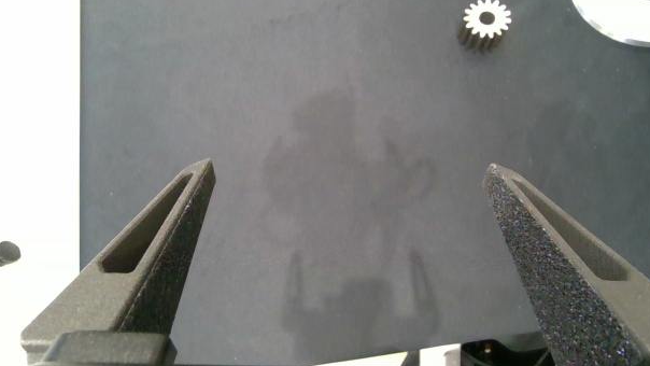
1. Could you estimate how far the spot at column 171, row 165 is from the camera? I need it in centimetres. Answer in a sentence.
In this image, the depth of the spot at column 171, row 165 is roughly 35.8 centimetres.
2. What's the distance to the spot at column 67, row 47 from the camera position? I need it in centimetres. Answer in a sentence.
In this image, the depth of the spot at column 67, row 47 is roughly 40.3 centimetres.
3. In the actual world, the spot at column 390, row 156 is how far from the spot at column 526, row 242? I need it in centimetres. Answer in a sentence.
The spot at column 526, row 242 lies at a distance from the spot at column 390, row 156 of about 24.4 centimetres.
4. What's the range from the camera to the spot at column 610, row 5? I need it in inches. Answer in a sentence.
In this image, the depth of the spot at column 610, row 5 is roughly 13.5 inches.
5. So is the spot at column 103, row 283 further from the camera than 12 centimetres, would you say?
No.
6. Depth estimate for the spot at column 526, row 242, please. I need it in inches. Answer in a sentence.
From where the picture was taken, the spot at column 526, row 242 is about 3.9 inches away.
